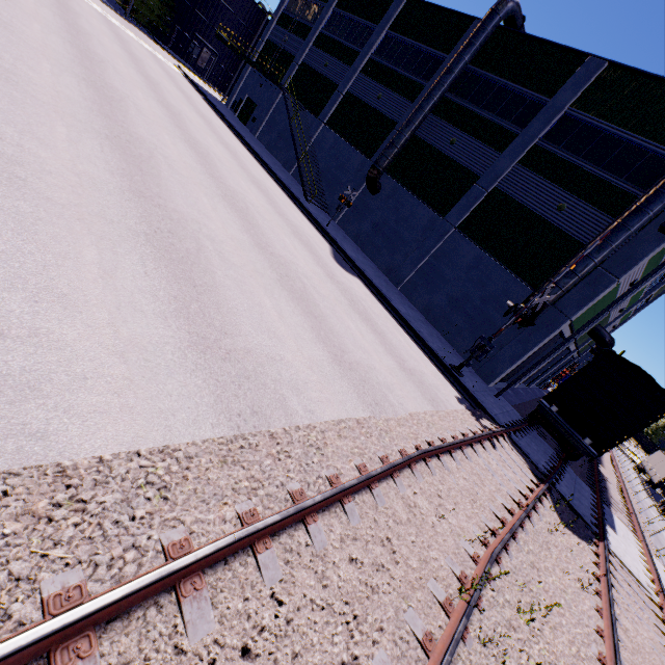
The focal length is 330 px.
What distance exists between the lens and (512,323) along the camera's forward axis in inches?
521

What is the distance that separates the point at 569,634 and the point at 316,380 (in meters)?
6.50

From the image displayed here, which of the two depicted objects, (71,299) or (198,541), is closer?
(198,541)

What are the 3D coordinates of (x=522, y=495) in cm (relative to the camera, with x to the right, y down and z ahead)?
(539, 462, 945)

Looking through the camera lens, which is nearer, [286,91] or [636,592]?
[636,592]

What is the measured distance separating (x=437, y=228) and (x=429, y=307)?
4.88m

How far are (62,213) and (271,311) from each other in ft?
13.8

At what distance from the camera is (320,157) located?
91.0 feet

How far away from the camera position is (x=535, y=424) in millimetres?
18359

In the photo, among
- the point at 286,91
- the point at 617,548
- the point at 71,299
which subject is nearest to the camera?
the point at 71,299

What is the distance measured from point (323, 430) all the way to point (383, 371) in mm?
4507

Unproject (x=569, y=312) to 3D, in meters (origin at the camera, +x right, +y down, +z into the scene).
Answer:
(11.28, -0.96, 15.80)

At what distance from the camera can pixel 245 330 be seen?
262 inches

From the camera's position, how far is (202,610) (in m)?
2.73

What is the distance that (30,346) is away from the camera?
3617 mm

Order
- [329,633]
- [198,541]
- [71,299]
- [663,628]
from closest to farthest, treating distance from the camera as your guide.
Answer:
[198,541] < [329,633] < [71,299] < [663,628]

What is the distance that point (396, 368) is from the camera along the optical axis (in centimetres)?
1093

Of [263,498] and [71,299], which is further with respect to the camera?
[71,299]

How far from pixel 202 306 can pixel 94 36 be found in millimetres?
23059

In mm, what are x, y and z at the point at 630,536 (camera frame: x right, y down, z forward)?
(12276, 8419, 13711)

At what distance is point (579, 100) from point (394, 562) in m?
22.7

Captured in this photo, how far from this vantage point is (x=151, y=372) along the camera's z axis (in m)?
4.41

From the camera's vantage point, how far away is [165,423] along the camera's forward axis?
13.1 ft
